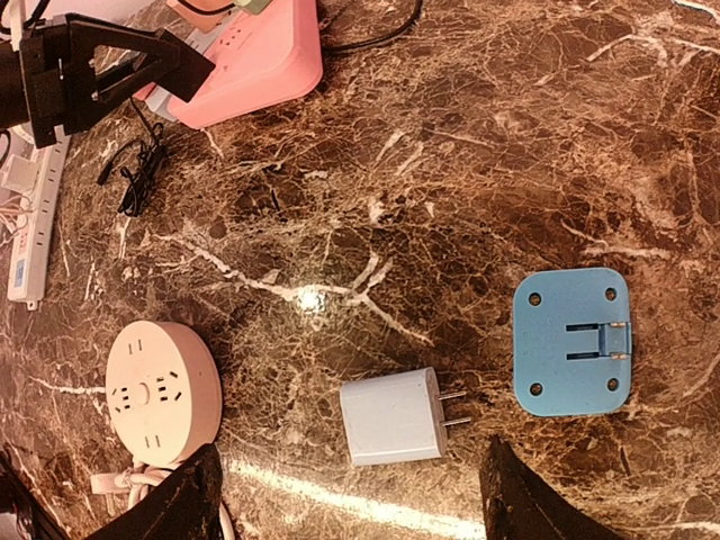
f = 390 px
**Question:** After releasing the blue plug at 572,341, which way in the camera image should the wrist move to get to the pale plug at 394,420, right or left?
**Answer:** left

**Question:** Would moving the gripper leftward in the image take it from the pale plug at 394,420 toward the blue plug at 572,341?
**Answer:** no

